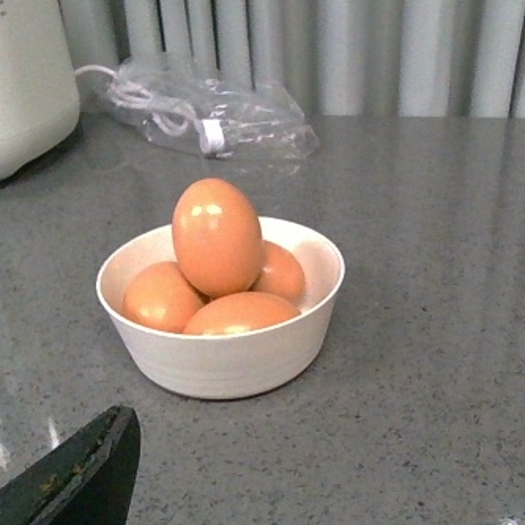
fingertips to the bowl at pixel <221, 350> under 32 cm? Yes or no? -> Yes.
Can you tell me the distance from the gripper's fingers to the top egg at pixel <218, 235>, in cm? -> 20.3
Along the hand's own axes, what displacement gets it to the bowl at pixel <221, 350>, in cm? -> left 5.5, down 8.6, forward 13.9
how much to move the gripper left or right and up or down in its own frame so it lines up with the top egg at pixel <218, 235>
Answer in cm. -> left 6.1, down 5.5
